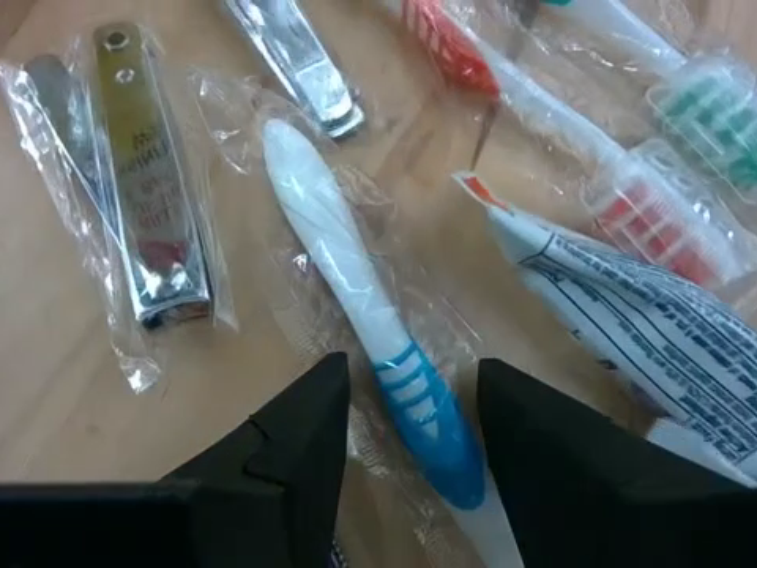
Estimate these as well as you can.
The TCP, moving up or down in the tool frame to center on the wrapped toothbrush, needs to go 1.5 cm up.
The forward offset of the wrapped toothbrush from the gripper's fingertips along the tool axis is 0.6 cm.
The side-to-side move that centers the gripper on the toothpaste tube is 4.9 cm to the right.
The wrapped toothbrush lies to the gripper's left.
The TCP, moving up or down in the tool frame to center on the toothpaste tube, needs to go 1.2 cm up.
